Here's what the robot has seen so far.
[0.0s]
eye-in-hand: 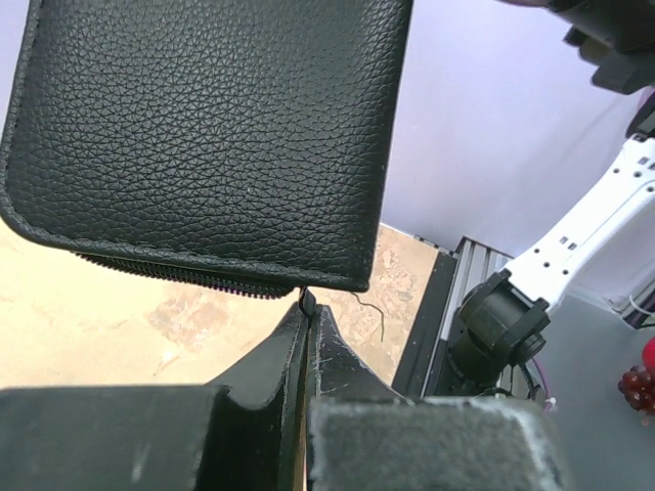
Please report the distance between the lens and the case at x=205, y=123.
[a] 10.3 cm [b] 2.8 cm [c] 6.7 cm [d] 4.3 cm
a
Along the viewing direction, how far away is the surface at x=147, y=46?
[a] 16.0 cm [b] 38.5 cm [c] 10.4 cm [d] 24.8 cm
c
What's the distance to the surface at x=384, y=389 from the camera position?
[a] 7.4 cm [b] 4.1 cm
a
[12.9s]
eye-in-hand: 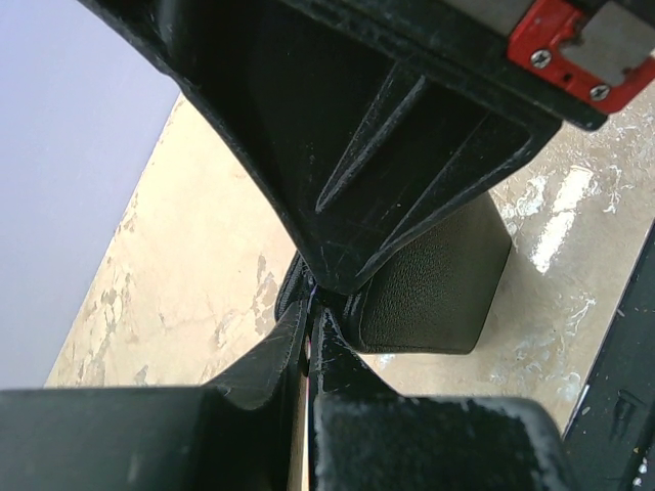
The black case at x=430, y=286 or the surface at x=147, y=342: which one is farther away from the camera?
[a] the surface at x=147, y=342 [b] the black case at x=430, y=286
a
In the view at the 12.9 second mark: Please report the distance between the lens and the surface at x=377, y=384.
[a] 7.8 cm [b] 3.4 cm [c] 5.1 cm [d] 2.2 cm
a
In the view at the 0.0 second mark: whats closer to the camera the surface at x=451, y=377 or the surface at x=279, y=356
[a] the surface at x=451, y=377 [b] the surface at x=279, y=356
b
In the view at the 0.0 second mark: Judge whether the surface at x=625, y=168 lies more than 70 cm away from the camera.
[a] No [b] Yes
a
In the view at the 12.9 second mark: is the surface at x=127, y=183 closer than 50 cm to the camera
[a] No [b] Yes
a
